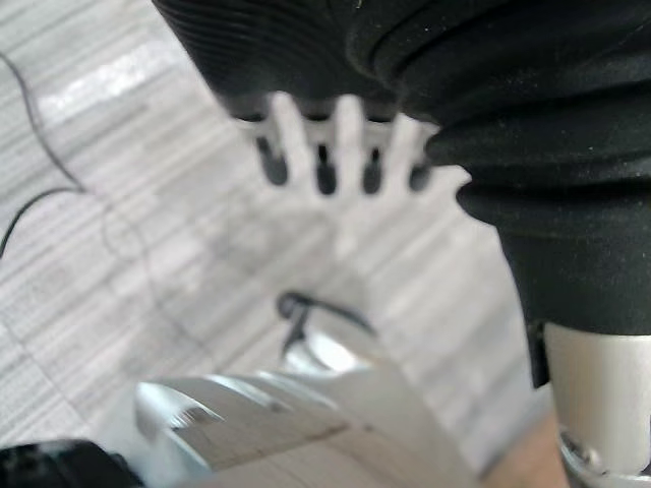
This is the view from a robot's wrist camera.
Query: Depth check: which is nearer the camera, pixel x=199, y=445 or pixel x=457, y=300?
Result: pixel x=199, y=445
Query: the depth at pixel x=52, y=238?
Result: around 50.8 cm
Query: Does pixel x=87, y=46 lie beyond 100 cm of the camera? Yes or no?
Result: no
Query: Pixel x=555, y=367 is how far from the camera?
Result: around 7.3 cm
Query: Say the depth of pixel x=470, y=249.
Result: around 62.8 cm
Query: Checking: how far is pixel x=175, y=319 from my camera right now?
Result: around 52.6 cm
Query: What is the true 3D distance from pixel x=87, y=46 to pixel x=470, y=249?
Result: around 80.7 cm
